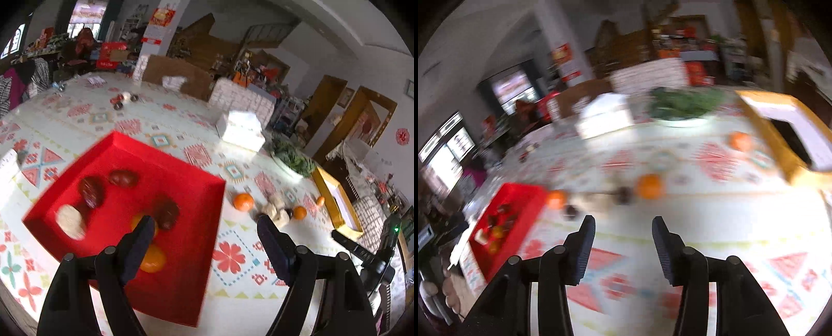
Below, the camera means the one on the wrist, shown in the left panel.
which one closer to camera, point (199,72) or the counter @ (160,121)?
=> counter @ (160,121)
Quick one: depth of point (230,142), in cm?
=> 46.0
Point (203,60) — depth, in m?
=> 2.951
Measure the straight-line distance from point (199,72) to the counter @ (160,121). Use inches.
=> 22.9
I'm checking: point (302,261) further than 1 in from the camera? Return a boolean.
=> True
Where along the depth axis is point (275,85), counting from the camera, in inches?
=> 93.9
